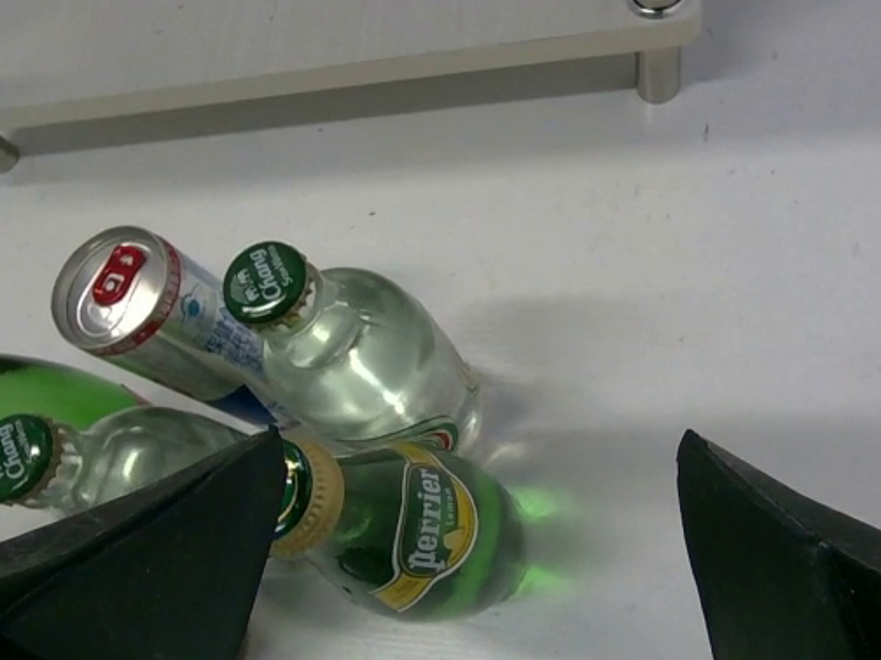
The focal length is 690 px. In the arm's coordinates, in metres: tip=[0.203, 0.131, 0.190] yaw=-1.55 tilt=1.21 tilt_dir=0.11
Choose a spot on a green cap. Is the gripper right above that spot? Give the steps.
Green cap: pixel (11, 463)
Spot straight below the gripper: (585, 531)
Gap right in the image ≈ -0.147 m
Gap up in the image ≈ 0.006 m
Image right, in the arm's axes = (cos(yaw), sin(yaw)) = (cos(-1.55), sin(-1.55)) = (0.021, -1.000)
Image up, in the arm's axes = (-sin(yaw), cos(yaw)) = (1.000, 0.021)
Move = gap right * image right + gap up * image up = -0.147 * (0.021, -1.000) + 0.006 * (1.000, 0.021) = (0.003, 0.147) m
New position = tip + move = (0.203, 0.131) + (0.003, 0.147) = (0.206, 0.278) m
Distance to move = sqrt(0.003^2 + 0.147^2) = 0.147 m
Lined up (within 0.02 m)? 0.147 >= 0.02, so no
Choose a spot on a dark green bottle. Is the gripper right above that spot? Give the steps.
Dark green bottle: pixel (408, 528)
Spot straight below the gripper: (585, 531)
Gap right in the image ≈ -0.035 m
Gap up in the image ≈ -0.010 m
Image right, in the arm's axes = (cos(yaw), sin(yaw)) = (cos(-1.55), sin(-1.55)) = (0.021, -1.000)
Image up, in the arm's axes = (-sin(yaw), cos(yaw)) = (1.000, 0.021)
Move = gap right * image right + gap up * image up = -0.035 * (0.021, -1.000) + (-0.010) * (1.000, 0.021) = (-0.011, 0.035) m
New position = tip + move = (0.203, 0.131) + (-0.011, 0.035) = (0.192, 0.166) m
Distance to move = sqrt((-0.011)^2 + 0.035^2) = 0.037 m
Lined up (within 0.02 m)? 0.037 >= 0.02, so no
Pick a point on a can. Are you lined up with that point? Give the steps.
Can: pixel (135, 302)
Spot straight below the gripper: (585, 531)
Gap right in the image ≈ -0.149 m
Gap up in the image ≈ 0.074 m
Image right, in the arm's axes = (cos(yaw), sin(yaw)) = (cos(-1.55), sin(-1.55)) = (0.021, -1.000)
Image up, in the arm's axes = (-sin(yaw), cos(yaw)) = (1.000, 0.021)
Move = gap right * image right + gap up * image up = -0.149 * (0.021, -1.000) + 0.074 * (1.000, 0.021) = (0.071, 0.151) m
New position = tip + move = (0.203, 0.131) + (0.071, 0.151) = (0.274, 0.282) m
Distance to move = sqrt(0.071^2 + 0.151^2) = 0.167 m
Lined up (within 0.02 m)? 0.167 >= 0.02, so no
